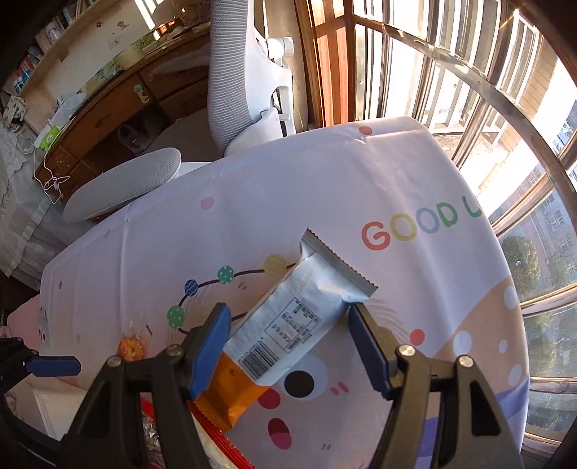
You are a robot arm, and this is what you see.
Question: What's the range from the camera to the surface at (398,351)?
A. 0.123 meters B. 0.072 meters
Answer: B.

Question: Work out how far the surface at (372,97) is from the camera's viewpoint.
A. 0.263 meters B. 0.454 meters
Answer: B.

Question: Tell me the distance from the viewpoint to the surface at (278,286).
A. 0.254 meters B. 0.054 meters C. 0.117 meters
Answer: C.

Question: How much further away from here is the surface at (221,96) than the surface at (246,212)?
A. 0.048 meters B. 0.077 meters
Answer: A.

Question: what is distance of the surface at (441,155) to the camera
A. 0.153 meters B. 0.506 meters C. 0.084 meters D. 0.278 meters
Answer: A.

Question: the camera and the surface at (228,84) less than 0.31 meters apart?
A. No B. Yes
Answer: B.

